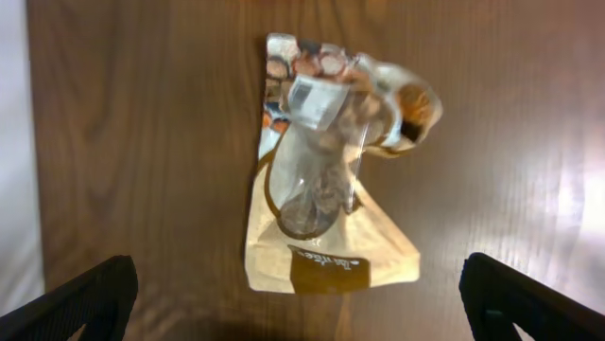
I want to know how far point (171, 125) is from the camera. [cm] A rough figure will do. Answer: Around 30 cm.
Are the camera and point (557, 36) separated by more than 12 cm? (yes/no) Answer: Yes
I'd like the distance from the camera to point (225, 120). [cm] A rough figure will do. Answer: About 29 cm from the camera.
